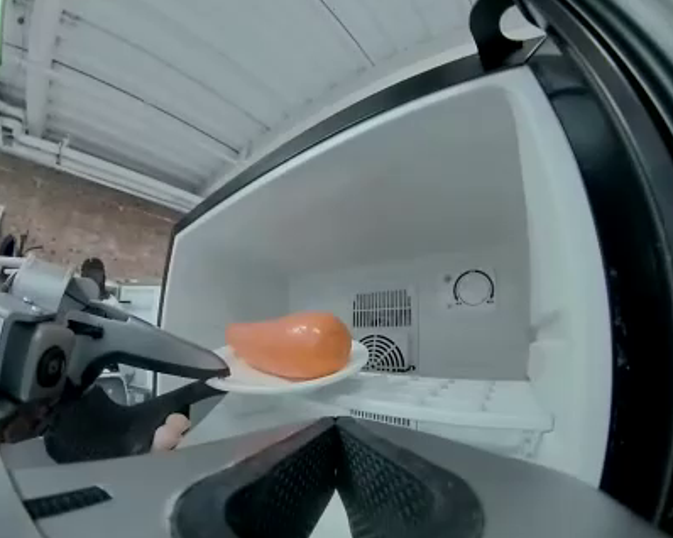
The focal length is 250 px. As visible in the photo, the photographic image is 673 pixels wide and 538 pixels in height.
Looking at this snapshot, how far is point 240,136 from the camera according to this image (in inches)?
85.51

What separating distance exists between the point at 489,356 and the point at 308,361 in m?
0.20

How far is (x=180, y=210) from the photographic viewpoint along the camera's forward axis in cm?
261.5

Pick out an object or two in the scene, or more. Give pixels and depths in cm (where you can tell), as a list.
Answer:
- plate [251,376]: 17.4 cm
- food [286,345]: 16.4 cm
- white shelf [469,403]

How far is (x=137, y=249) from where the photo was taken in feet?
7.47

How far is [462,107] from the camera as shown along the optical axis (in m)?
0.12

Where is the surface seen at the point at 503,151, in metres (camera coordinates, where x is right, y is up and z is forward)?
(0.100, 0.073, 0.133)

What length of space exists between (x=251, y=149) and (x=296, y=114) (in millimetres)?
584

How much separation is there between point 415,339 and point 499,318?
0.10m

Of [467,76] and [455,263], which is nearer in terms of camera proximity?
[467,76]

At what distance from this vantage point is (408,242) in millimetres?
279

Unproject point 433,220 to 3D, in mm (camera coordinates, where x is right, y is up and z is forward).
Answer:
(90, 46, 228)

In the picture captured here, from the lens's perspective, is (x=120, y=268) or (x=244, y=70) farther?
(x=120, y=268)

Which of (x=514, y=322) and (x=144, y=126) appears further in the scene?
(x=144, y=126)

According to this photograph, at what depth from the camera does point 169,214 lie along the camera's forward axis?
2617mm

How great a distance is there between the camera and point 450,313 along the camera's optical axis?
0.898 ft

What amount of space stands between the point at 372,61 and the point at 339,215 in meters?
1.86

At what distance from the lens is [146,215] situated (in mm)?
2391
